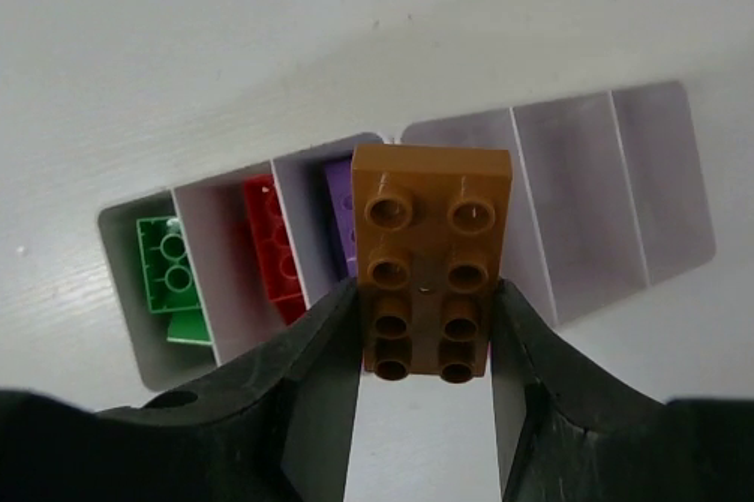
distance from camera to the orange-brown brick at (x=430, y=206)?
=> 0.123 m.
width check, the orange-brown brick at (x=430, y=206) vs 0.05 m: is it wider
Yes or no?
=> No.
